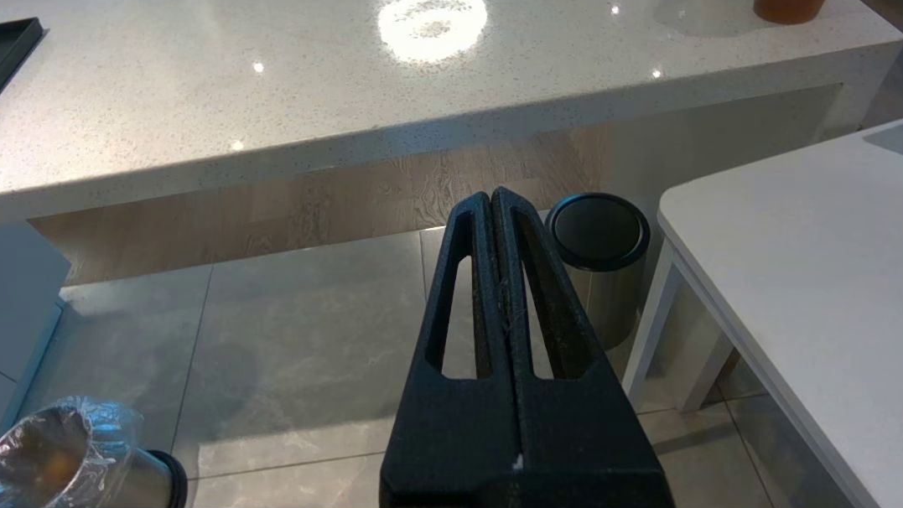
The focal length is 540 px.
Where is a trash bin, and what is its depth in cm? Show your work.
Location: (597, 225)
Endpoints: (582, 193), (636, 309)
Apparent span = sqrt((636 - 582)^2 + (309 - 193)^2) = 128 px
Actual span ≈ 26.7 cm
Distance = focal length * actual span / apparent span = 540 * 26.7 / 128 = 112.6 cm
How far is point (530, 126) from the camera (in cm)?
50.3
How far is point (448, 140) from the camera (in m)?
0.505
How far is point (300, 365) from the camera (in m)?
1.257
